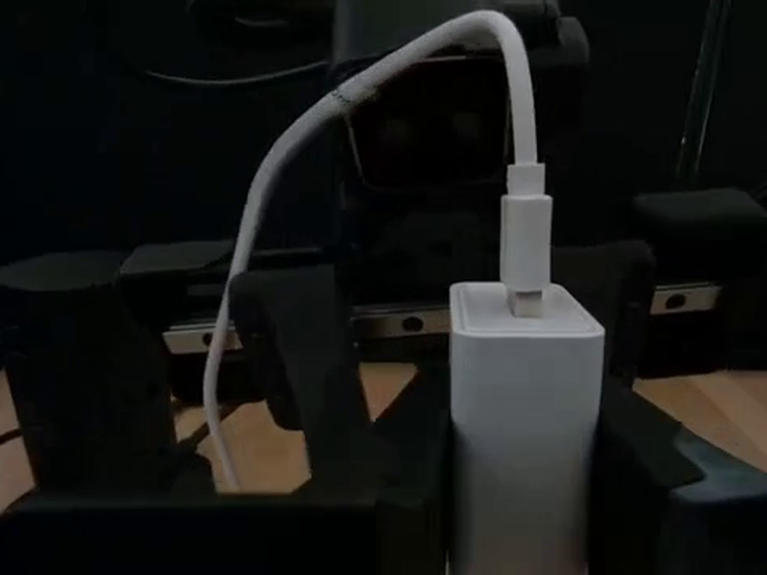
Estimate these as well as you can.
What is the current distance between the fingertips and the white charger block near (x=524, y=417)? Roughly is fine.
0.03 m
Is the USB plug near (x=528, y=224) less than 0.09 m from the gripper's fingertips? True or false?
true
